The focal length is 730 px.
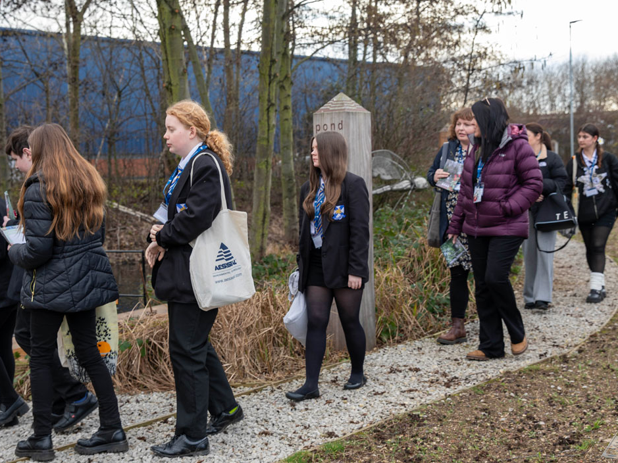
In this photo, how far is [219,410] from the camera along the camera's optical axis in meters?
4.23

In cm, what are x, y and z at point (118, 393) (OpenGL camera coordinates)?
(-140, -119, -526)

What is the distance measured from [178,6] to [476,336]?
4.95 m

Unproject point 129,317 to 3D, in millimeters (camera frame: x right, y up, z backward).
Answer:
(-1521, -731, -6097)

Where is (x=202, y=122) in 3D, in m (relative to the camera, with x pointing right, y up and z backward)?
(-0.57, 0.59, -3.89)

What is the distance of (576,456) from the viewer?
3.75 metres

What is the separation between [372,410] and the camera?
455cm

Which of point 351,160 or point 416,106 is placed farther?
point 416,106

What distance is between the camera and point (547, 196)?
23.3 feet

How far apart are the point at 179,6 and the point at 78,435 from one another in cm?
561

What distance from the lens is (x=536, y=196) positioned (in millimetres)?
5373

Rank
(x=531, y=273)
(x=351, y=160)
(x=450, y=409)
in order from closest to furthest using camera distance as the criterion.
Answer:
(x=450, y=409)
(x=351, y=160)
(x=531, y=273)

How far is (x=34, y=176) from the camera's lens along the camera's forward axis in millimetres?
3714

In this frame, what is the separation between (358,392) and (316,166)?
1547 mm

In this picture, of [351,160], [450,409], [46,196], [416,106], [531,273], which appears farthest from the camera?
[416,106]

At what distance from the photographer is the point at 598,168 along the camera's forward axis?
7632 millimetres

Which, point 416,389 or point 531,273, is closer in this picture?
point 416,389

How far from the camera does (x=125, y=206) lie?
1657 centimetres

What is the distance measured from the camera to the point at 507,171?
5383 millimetres

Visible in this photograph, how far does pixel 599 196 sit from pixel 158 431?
5314 mm

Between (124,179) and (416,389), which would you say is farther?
(124,179)

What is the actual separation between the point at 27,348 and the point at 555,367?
3651mm

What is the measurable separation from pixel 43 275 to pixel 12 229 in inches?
20.5
